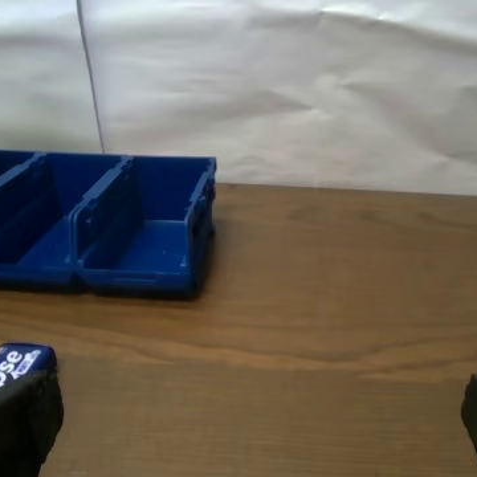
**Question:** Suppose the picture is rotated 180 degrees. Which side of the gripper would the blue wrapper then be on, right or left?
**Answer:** right

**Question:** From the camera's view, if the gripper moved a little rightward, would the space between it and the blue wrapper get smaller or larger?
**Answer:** larger

